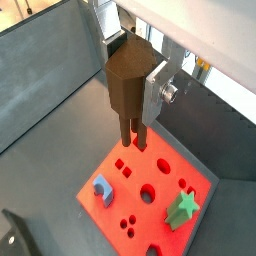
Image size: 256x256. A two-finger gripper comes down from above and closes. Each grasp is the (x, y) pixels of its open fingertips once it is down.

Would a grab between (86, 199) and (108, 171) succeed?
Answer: Yes

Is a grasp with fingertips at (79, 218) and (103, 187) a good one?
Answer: No

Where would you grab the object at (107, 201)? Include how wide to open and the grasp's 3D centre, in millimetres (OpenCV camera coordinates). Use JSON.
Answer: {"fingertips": [[97, 200], [111, 182]], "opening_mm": 41, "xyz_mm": [-45, 105, 343]}

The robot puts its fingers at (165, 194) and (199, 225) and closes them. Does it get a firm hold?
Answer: Yes

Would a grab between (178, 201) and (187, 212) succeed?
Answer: No

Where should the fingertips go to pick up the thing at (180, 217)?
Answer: [[173, 190], [193, 226]]

